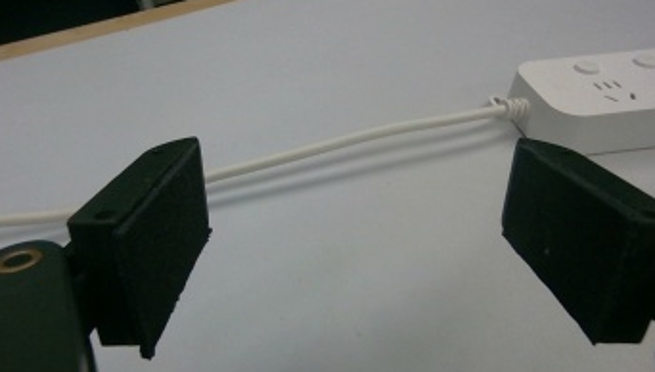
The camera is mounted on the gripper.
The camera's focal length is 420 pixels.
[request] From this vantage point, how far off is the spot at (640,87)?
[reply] approx. 25.6 cm
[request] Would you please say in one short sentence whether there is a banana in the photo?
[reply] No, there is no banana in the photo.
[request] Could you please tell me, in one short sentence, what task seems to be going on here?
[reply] The open gripper seems to be getting ready to grasp something on the table, perhaps the white cord.
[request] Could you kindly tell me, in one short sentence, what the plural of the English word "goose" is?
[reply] The plural of "goose" is "geese".
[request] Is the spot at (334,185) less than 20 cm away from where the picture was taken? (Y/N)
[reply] N
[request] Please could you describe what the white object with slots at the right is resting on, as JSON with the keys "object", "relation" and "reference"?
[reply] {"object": "white object with slots", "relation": "on", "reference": "pale tabletop"}
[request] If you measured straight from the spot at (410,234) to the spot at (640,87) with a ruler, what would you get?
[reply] approx. 17.8 cm
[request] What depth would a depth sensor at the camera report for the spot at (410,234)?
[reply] approx. 22.0 cm
